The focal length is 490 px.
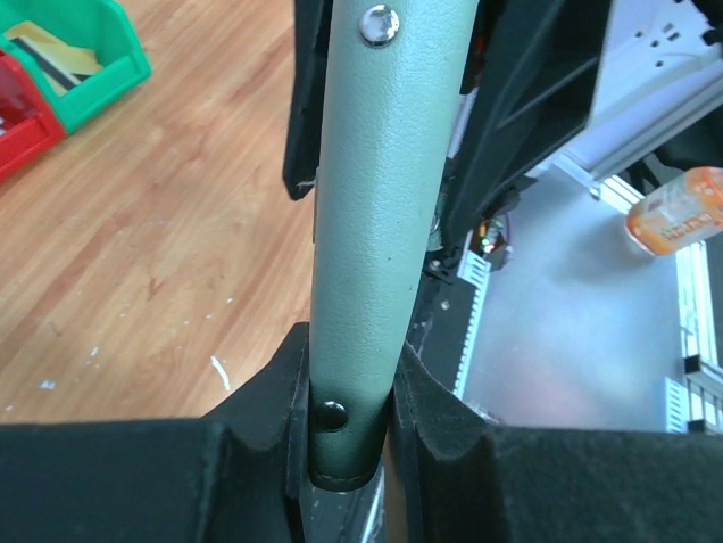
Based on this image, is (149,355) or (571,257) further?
(571,257)

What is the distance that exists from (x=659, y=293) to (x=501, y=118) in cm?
82.4

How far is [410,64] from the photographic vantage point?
0.082 metres

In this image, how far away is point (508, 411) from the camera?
0.574 meters

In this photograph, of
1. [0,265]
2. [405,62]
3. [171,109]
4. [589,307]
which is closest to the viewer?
[405,62]

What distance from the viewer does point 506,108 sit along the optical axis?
5.72 inches

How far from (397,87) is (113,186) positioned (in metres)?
0.464

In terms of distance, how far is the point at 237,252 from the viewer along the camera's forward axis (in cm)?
50.3

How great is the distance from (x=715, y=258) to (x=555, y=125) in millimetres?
3267

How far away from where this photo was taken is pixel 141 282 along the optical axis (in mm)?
447

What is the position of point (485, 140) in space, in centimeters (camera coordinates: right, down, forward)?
(3.5, -3.7, 14.1)

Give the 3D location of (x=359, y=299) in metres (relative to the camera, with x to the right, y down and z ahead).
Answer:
(0.000, 0.005, 0.093)

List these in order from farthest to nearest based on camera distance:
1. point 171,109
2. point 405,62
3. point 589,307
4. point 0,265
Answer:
point 589,307 > point 171,109 > point 0,265 > point 405,62

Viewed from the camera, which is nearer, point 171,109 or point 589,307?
point 171,109

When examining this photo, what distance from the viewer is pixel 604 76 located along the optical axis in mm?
466

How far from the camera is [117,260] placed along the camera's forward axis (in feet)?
1.460

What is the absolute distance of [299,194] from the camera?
0.589 feet

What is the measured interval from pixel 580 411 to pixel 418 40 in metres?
0.646

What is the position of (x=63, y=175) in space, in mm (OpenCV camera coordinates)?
(-280, -90, 455)

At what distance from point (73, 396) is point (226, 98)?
1.210ft

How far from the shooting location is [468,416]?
0.247ft

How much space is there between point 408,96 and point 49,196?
464 mm

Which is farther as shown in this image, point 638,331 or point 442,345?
point 638,331
